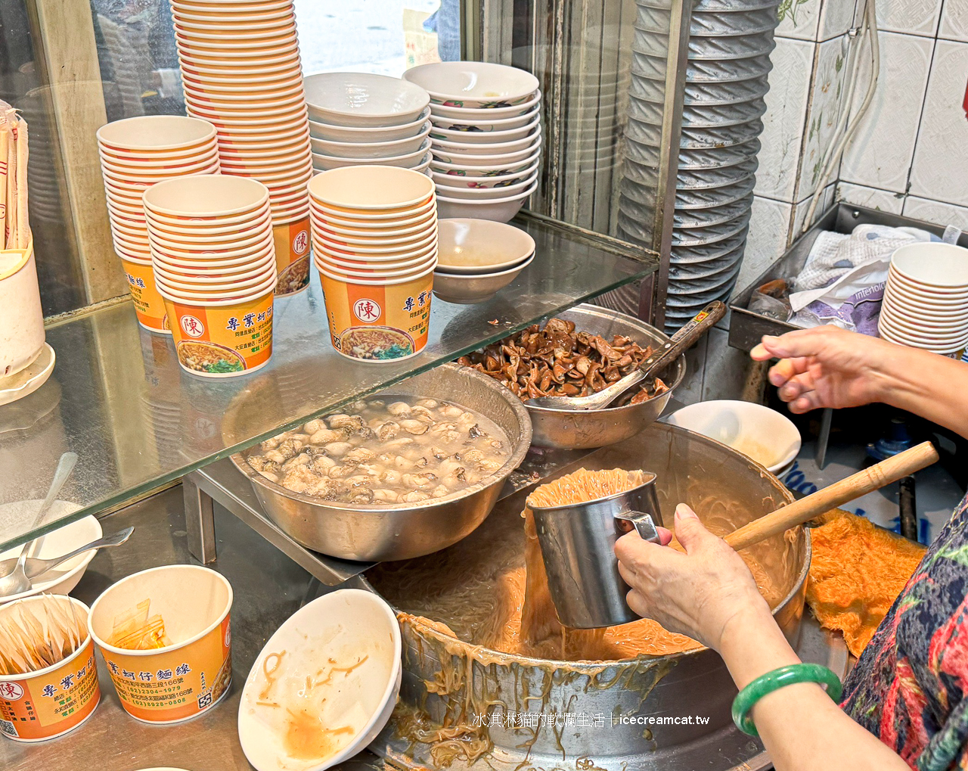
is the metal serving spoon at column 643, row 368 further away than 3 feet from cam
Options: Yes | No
Yes
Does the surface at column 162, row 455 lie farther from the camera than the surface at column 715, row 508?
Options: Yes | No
No
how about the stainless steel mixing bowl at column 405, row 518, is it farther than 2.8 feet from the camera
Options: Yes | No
Yes
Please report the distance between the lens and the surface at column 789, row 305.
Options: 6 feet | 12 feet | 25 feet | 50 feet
6 feet
